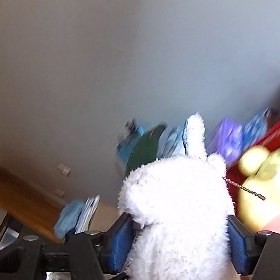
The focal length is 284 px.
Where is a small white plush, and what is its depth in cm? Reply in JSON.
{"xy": [179, 227], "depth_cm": 11.4}
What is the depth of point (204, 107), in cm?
85.3
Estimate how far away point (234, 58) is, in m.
0.681
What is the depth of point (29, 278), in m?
0.062
